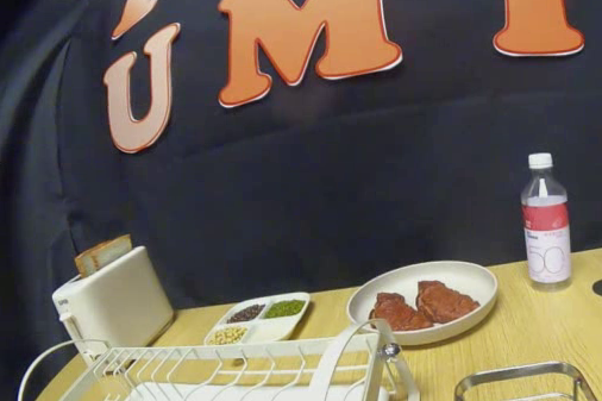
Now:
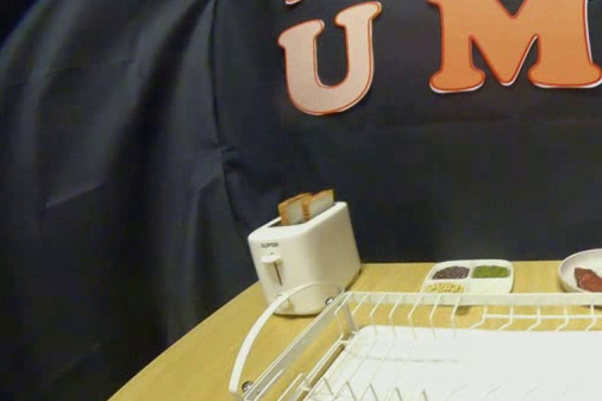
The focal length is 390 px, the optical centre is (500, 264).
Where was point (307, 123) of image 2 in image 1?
[129, 162]
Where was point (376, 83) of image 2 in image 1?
[174, 109]
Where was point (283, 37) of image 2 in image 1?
[107, 74]
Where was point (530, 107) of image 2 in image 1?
[329, 106]
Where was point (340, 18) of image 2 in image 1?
[148, 46]
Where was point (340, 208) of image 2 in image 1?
[135, 254]
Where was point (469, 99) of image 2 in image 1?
[260, 109]
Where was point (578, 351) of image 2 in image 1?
out of view
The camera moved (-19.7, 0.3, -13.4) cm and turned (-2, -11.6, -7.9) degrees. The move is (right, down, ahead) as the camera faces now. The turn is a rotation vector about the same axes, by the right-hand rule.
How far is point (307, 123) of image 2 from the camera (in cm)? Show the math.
Match in image 1: (129, 162)
Lens distortion: too large to triangulate
Depth: about 77.5 cm
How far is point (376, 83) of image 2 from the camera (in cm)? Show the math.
Match in image 1: (174, 109)
Lens distortion: too large to triangulate
Depth: about 72.1 cm
